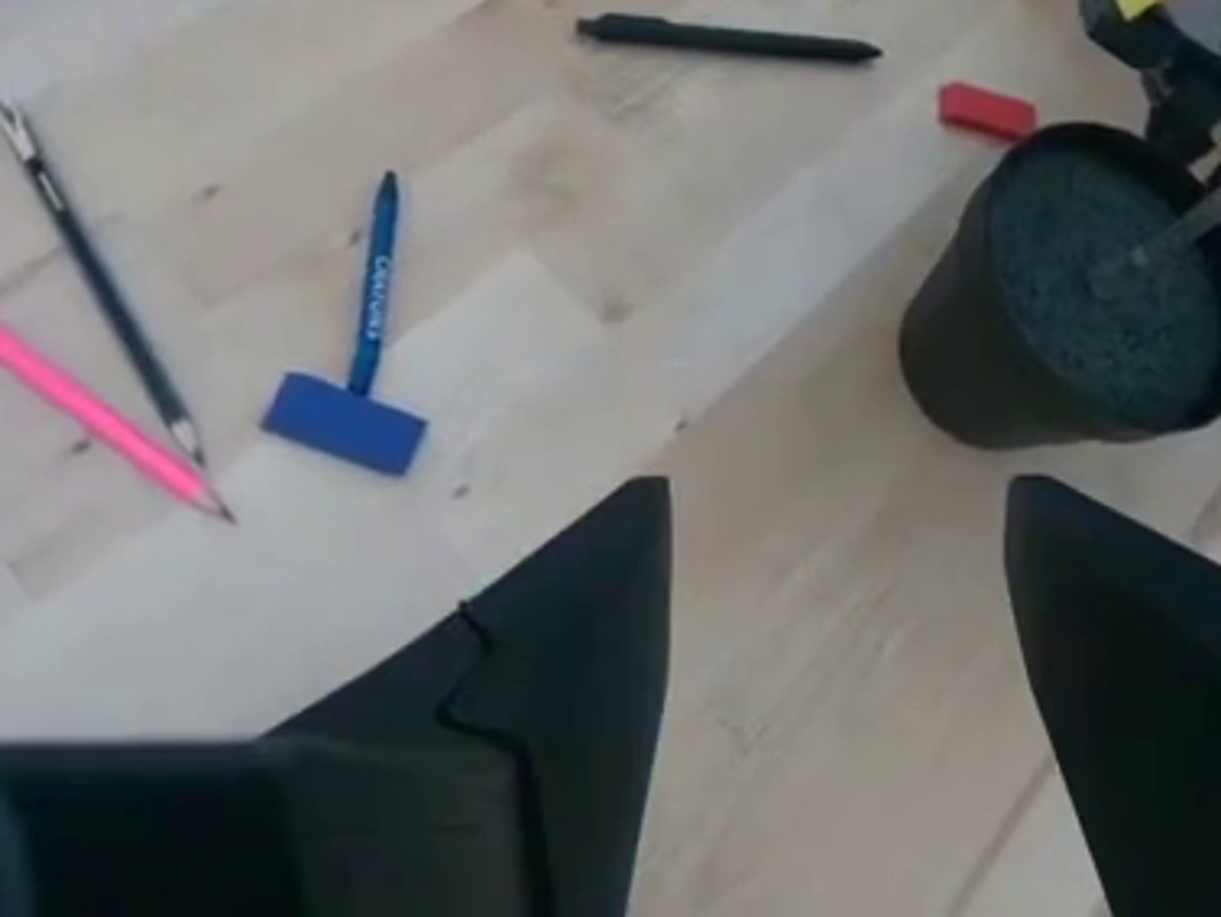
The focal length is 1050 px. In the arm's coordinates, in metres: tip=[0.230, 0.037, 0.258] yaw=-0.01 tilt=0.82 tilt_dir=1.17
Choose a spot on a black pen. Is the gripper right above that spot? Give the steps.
Black pen: at (727, 43)
Going straight down, the gripper lands at: (472, 705)
Offset right in the picture ≈ 0.082 m
Offset up in the picture ≈ 0.283 m
Picture right, in the arm's axes = (cos(yaw), sin(yaw)) = (cos(-0.01), sin(-0.01)) = (1.000, -0.010)
Picture up, in the arm's axes = (-sin(yaw), cos(yaw)) = (0.010, 1.000)
Move = offset right * picture right + offset up * picture up = 0.082 * (1.000, -0.010) + 0.283 * (0.010, 1.000) = (0.085, 0.282) m
Target = tip + move = (0.230, 0.037) + (0.085, 0.282) = (0.315, 0.319) m
Length of the move = sqrt(0.085^2 + 0.282^2) = 0.295 m
Lined up (within 0.02 m)? 0.295 >= 0.02, so no
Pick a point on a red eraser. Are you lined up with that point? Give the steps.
Red eraser: at (989, 111)
Going straight down, the gripper lands at: (472, 705)
Offset right in the picture ≈ 0.217 m
Offset up in the picture ≈ 0.279 m
Picture right, in the arm's axes = (cos(yaw), sin(yaw)) = (cos(-0.01), sin(-0.01)) = (1.000, -0.010)
Picture up, in the arm's axes = (-sin(yaw), cos(yaw)) = (0.010, 1.000)
Move = offset right * picture right + offset up * picture up = 0.217 * (1.000, -0.010) + 0.279 * (0.010, 1.000) = (0.220, 0.277) m
Target = tip + move = (0.230, 0.037) + (0.220, 0.277) = (0.450, 0.314) m
Length of the move = sqrt(0.220^2 + 0.277^2) = 0.354 m
Lined up (within 0.02 m)? 0.354 >= 0.02, so no
